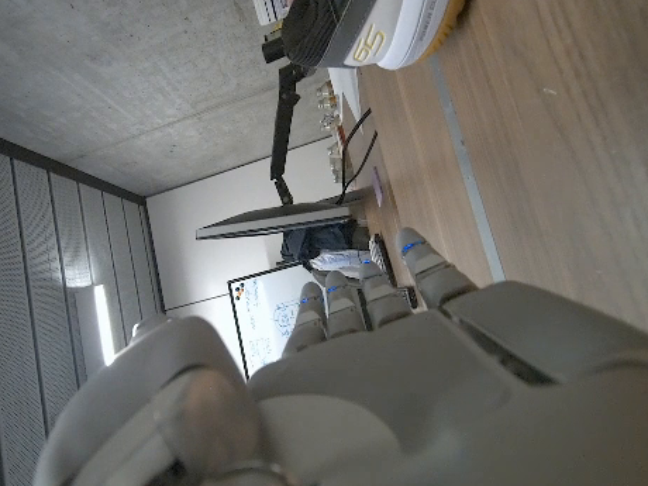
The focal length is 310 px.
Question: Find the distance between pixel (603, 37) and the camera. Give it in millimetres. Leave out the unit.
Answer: 138

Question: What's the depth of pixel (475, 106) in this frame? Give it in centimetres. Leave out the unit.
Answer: 24.0

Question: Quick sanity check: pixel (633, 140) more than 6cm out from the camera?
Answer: Yes.

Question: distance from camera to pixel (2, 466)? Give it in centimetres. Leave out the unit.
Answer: 97.2

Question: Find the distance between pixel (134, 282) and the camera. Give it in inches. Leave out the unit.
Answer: 77.2

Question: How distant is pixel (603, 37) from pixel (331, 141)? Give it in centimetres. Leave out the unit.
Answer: 231.0

